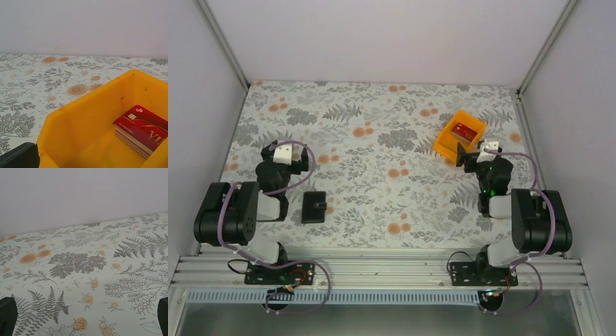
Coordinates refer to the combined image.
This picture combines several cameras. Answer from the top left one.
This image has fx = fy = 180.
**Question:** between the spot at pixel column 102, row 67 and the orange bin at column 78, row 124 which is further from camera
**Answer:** The spot at pixel column 102, row 67.

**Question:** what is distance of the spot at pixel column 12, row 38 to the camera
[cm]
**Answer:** ~56.3 centimeters.

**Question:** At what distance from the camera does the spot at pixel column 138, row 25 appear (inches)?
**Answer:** ~16.5 inches.

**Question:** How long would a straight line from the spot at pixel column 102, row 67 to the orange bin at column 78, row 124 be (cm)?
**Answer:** ~24.1 centimeters.

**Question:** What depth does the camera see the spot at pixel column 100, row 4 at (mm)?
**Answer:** ~423 millimeters.

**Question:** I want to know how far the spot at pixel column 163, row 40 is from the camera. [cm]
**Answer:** ~41.8 centimeters.

